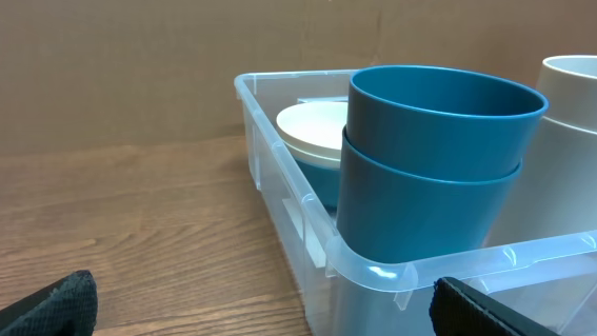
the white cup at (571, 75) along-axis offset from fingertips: 14.0 centimetres.
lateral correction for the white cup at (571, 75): Right.
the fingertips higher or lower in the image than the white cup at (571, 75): Lower.
